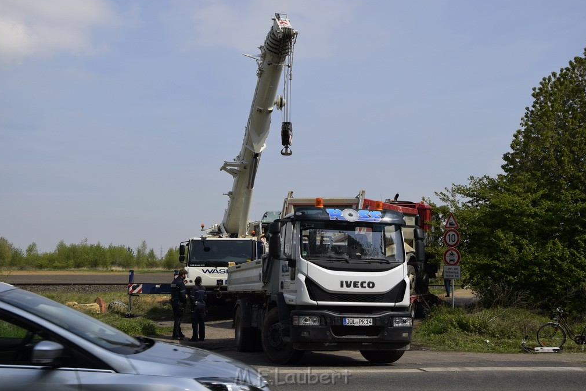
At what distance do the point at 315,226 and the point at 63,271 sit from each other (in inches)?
1902

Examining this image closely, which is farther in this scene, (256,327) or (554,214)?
(554,214)

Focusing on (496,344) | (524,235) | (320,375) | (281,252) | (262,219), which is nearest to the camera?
(320,375)

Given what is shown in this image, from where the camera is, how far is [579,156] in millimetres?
20982

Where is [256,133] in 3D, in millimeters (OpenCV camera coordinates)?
(-1160, -2000, 19418)

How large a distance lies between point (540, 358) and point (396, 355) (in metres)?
3.21

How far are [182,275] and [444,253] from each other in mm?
6993

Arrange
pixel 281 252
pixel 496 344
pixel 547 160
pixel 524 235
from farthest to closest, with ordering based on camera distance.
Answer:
1. pixel 547 160
2. pixel 524 235
3. pixel 496 344
4. pixel 281 252

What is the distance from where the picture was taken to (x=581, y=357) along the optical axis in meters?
12.0

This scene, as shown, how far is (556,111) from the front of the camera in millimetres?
23246

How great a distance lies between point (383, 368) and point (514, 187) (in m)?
10.9

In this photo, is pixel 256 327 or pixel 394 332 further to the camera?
pixel 256 327

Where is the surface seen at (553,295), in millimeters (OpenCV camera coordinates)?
(7431, 2854, 17248)

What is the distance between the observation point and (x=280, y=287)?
35.1 feet

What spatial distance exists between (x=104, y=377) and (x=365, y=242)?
6846 mm

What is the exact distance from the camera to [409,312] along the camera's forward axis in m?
10.3

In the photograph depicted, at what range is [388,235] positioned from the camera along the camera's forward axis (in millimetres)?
10605

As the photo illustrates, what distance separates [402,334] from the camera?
1002 cm

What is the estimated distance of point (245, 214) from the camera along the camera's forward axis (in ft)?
69.3

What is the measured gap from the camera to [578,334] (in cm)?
1360

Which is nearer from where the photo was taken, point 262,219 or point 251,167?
point 251,167

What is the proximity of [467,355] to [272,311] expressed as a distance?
4.26 m

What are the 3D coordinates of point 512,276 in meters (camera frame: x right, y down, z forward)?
(6.29, 2.31, 17.31)
